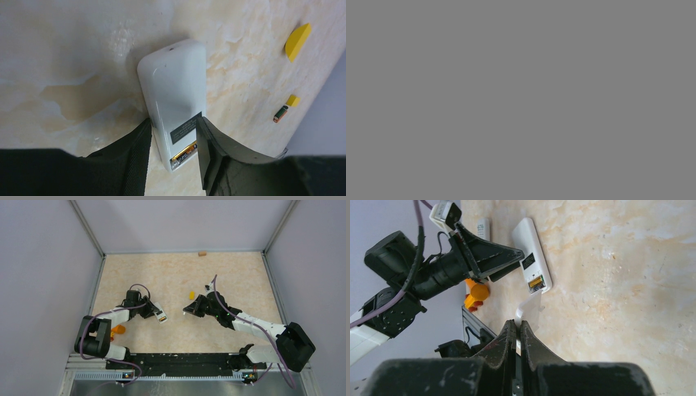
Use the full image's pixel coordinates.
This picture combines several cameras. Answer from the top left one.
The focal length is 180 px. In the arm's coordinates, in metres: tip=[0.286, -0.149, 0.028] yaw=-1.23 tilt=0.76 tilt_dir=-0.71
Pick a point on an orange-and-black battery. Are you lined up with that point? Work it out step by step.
Orange-and-black battery: at (280, 114)
Where the gripper would land if it went straight down: (175, 120)
Offset right in the picture ≈ 0.314 m
Offset up in the picture ≈ -0.138 m, after correcting for the viewing angle (in raw pixels, the point is above the landing spot)
Picture right, in the arm's axes = (cos(yaw), sin(yaw)) = (cos(-1.23), sin(-1.23)) = (0.334, -0.942)
Picture up, in the arm's axes = (-sin(yaw), cos(yaw)) = (0.942, 0.334)
Move = offset right × picture right + offset up × picture up = 0.314 × (0.334, -0.942) + (-0.138) × (0.942, 0.334) = (-0.025, -0.342) m
New position = tip + move = (0.286, -0.149) + (-0.025, -0.342) = (0.261, -0.491) m
Distance to move = √((-0.025)² + (-0.342)²) = 0.343 m
Lined up (within 0.02 m)? 0.343 ≥ 0.02, so no
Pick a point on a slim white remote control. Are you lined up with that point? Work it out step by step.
Slim white remote control: at (174, 81)
Where the gripper would land if it went straight down: (175, 120)
Offset right in the picture ≈ -0.004 m
Offset up in the picture ≈ 0.039 m
Picture right, in the arm's axes = (cos(yaw), sin(yaw)) = (cos(-1.23), sin(-1.23)) = (0.334, -0.942)
Picture up, in the arm's axes = (-sin(yaw), cos(yaw)) = (0.942, 0.334)
Move = offset right × picture right + offset up × picture up = -0.004 × (0.334, -0.942) + 0.039 × (0.942, 0.334) = (0.035, 0.017) m
New position = tip + move = (0.286, -0.149) + (0.035, 0.017) = (0.321, -0.132) m
Distance to move = √(0.035² + 0.017²) = 0.039 m
Lined up (within 0.02 m)? 0.039 ≥ 0.02, so no
